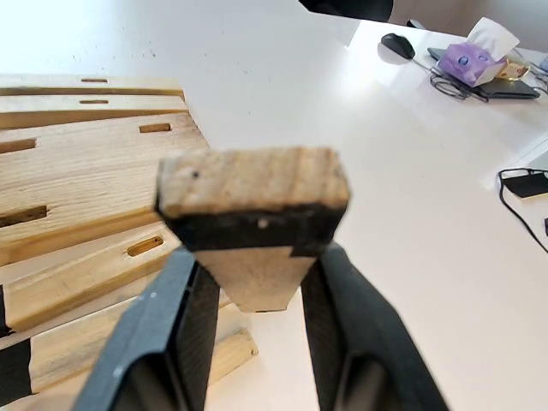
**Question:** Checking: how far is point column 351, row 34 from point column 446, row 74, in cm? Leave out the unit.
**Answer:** 26.9

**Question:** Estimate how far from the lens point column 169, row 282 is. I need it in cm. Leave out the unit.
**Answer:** 6.6

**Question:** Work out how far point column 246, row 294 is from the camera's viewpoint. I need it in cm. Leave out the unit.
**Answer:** 9.4

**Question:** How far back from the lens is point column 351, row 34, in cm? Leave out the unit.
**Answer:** 67.4

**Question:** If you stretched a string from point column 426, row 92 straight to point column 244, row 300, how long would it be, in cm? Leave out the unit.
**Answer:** 68.4

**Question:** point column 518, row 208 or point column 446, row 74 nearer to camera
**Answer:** point column 518, row 208

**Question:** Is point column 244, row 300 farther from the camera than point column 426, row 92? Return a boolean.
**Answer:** False

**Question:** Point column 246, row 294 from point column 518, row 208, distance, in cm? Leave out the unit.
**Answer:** 52.8

